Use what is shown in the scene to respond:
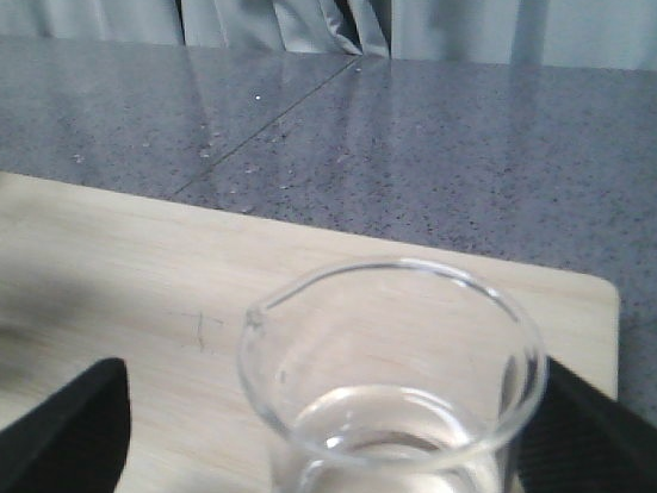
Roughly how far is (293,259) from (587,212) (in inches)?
5.89

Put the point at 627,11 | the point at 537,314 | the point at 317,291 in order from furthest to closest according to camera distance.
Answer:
1. the point at 627,11
2. the point at 537,314
3. the point at 317,291

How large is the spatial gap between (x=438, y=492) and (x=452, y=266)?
0.096 metres

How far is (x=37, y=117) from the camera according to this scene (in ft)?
1.441

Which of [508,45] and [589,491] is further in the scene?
[508,45]

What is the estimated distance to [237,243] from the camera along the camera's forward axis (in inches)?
9.31

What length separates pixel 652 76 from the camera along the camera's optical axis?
44.9 cm

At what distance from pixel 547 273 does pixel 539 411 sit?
112 mm

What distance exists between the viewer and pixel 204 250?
233mm

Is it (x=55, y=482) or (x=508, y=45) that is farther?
(x=508, y=45)

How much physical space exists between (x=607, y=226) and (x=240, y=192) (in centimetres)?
18.4

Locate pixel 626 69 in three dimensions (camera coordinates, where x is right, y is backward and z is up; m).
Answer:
(0.240, -0.471, 0.142)

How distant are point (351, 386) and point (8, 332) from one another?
11.6 cm

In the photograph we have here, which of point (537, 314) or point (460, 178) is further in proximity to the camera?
point (460, 178)

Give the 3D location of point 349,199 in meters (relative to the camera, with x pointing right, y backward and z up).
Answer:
(0.011, -0.305, 0.025)

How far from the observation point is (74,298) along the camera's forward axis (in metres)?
0.209

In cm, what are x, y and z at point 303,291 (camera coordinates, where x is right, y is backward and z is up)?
(-0.6, -13.7, -1.0)

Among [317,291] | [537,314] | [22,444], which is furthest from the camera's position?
[537,314]

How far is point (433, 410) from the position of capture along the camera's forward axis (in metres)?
0.152

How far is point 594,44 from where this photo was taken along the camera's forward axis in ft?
1.585

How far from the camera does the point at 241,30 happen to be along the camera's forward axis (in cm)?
57.8

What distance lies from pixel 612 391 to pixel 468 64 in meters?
0.400

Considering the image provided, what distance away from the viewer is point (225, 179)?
0.332 m
